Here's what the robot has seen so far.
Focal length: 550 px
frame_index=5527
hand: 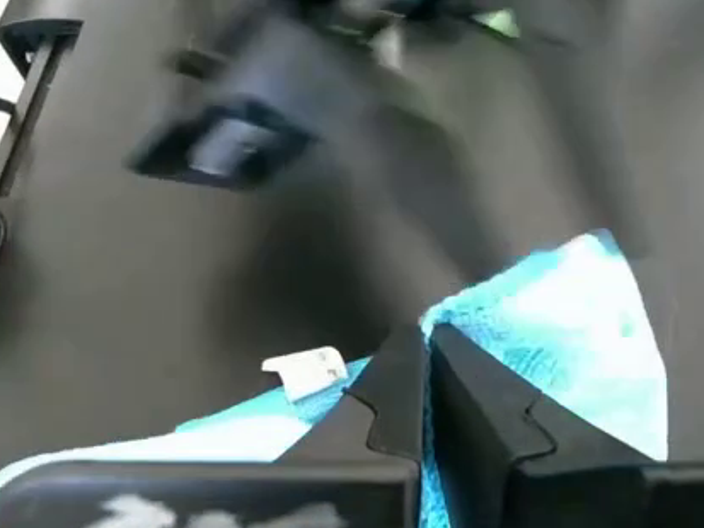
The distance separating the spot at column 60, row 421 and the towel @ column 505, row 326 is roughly 153 millimeters.
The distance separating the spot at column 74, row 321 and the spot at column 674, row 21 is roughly 339 millimeters.
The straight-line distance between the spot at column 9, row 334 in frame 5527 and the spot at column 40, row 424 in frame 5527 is 37 millimeters.
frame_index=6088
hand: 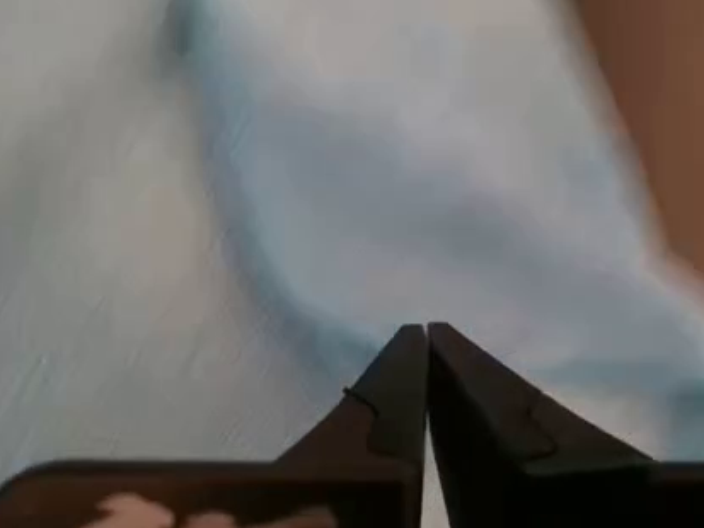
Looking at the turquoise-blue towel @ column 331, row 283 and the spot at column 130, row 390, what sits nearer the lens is the spot at column 130, row 390.
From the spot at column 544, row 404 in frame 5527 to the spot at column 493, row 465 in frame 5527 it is 12 millimeters.
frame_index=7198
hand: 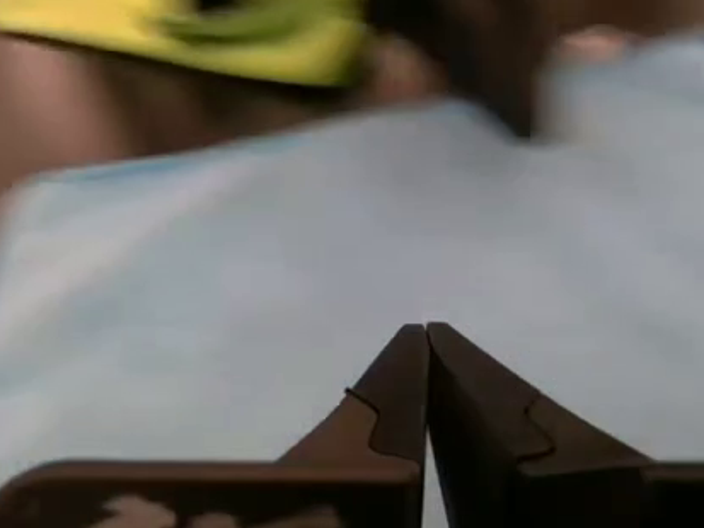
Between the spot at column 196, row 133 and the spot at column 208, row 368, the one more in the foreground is the spot at column 208, row 368.
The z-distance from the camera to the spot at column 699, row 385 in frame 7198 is 141 millimeters.
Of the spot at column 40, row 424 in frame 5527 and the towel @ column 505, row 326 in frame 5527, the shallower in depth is the towel @ column 505, row 326 in frame 5527.
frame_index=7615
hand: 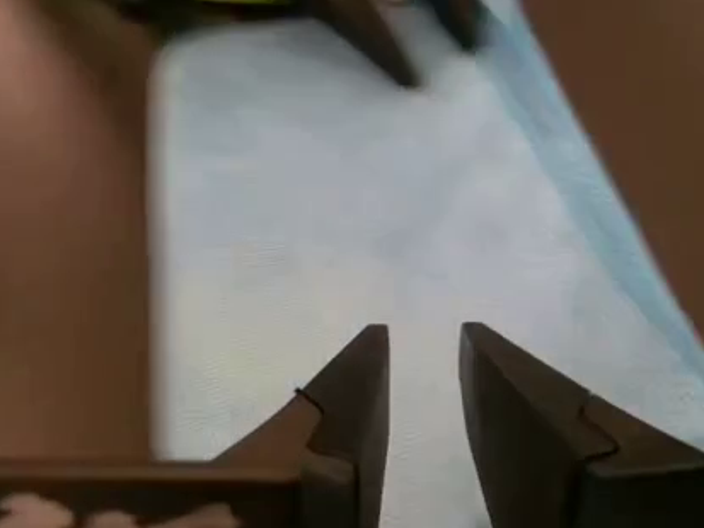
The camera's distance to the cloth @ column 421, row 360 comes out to 165 millimeters.
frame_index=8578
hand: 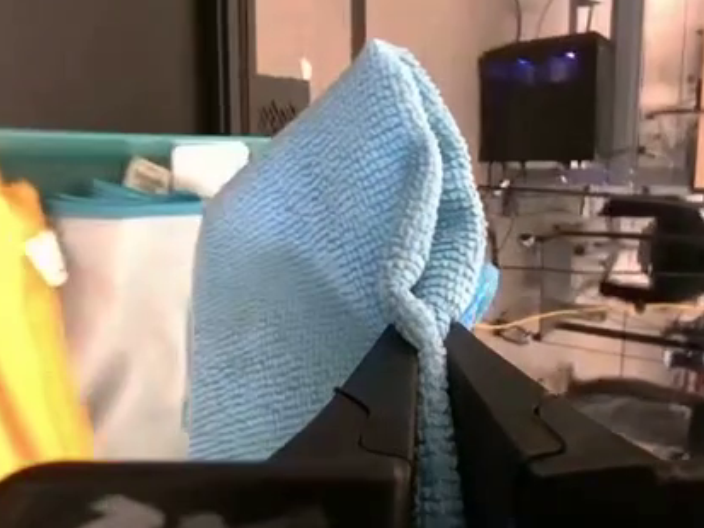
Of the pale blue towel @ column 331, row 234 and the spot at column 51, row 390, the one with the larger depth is the spot at column 51, row 390.
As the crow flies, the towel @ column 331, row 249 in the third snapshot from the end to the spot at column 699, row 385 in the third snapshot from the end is 118 millimeters.
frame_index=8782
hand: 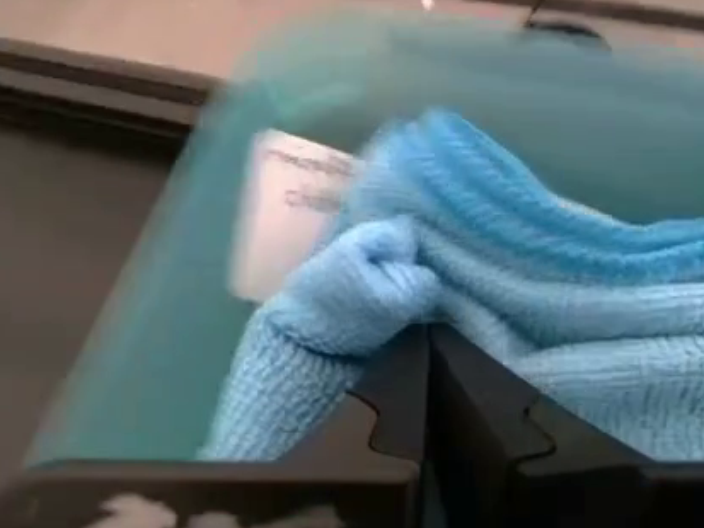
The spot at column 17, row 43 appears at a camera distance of 200 millimeters.
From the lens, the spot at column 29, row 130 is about 205 millimeters away.
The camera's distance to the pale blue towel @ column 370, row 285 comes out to 95 millimeters.
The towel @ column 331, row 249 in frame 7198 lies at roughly 197 millimeters from the camera.
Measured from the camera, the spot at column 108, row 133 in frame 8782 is 199 millimeters away.
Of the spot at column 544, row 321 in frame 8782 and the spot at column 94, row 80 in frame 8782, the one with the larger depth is the spot at column 94, row 80 in frame 8782.
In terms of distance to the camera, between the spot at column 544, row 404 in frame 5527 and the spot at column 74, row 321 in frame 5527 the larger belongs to the spot at column 74, row 321 in frame 5527.
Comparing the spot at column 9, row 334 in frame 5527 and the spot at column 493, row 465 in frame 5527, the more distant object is the spot at column 9, row 334 in frame 5527.
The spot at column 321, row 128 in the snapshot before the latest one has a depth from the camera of 121 millimeters.
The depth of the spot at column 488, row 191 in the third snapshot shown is 197 millimeters.
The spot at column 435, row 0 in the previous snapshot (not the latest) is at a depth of 2078 millimeters.
